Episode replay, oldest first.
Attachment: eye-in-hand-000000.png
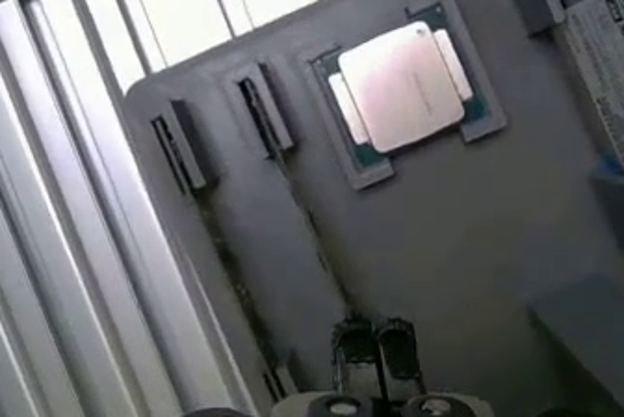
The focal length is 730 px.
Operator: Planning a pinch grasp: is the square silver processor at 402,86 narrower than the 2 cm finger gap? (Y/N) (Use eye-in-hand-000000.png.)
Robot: N
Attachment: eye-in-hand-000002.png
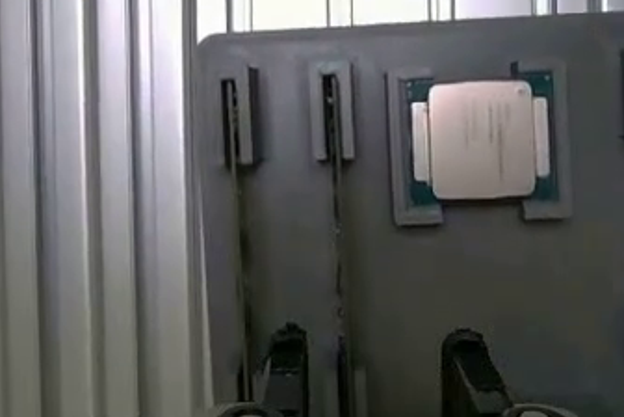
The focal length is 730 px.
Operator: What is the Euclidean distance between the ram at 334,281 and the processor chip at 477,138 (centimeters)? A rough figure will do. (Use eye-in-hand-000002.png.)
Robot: 8 cm
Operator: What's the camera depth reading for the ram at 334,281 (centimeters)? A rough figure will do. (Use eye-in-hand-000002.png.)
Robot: 28 cm
